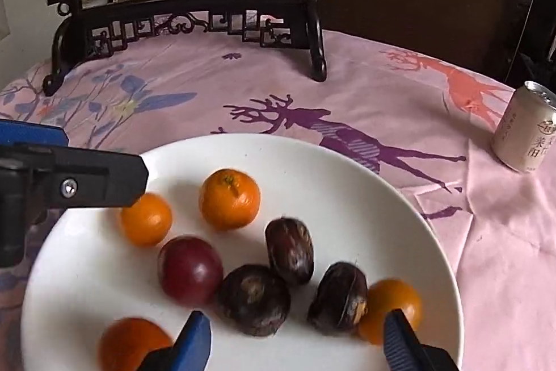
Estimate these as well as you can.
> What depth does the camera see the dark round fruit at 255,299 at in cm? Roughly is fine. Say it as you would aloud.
eighteen centimetres
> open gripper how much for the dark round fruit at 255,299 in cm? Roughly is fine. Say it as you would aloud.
four centimetres
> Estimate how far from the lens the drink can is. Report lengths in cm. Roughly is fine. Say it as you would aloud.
twenty-nine centimetres
